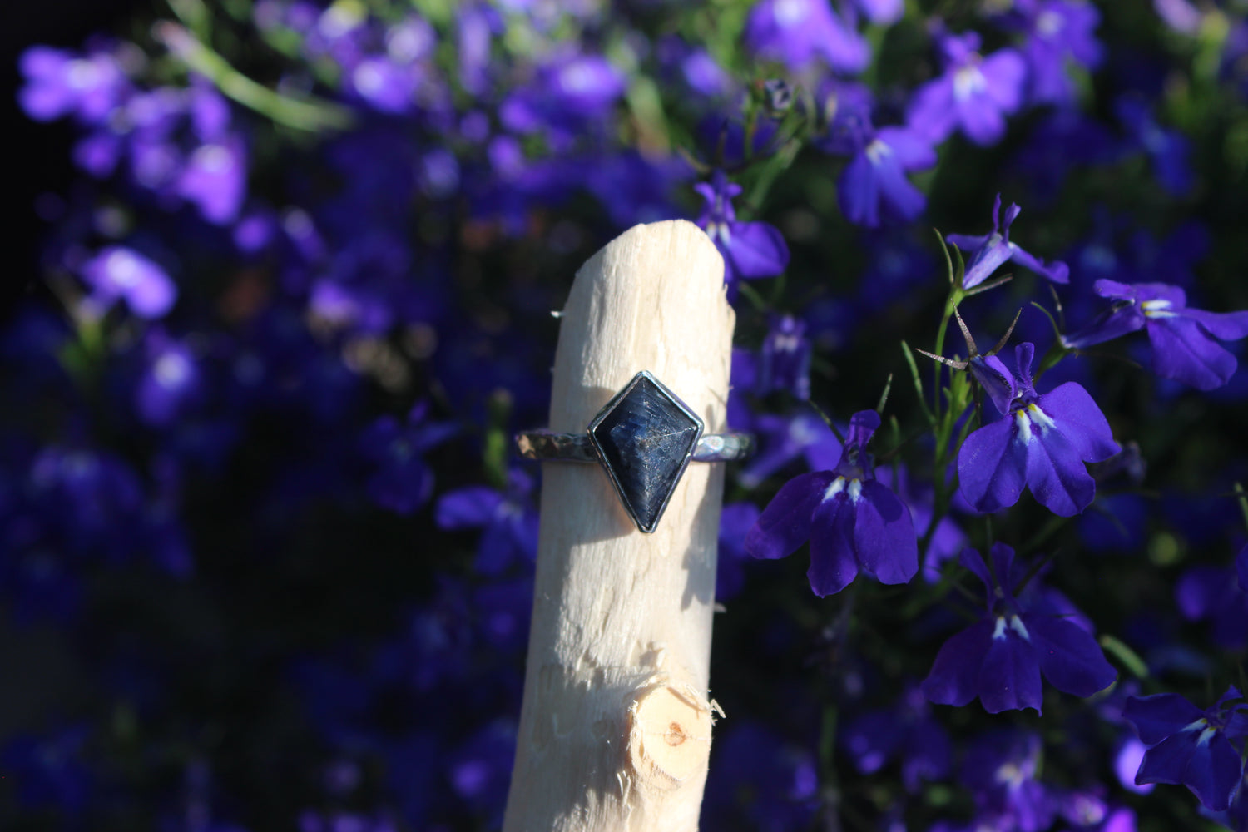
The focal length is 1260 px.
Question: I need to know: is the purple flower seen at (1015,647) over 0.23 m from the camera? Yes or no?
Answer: no

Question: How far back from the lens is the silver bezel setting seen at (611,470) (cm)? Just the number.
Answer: 11.0

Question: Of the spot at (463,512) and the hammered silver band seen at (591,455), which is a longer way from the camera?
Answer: spot at (463,512)

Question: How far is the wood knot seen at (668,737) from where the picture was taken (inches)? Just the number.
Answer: 4.2

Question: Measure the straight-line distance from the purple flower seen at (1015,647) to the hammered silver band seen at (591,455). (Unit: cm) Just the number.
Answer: 4.2

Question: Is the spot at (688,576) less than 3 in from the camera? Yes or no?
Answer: no

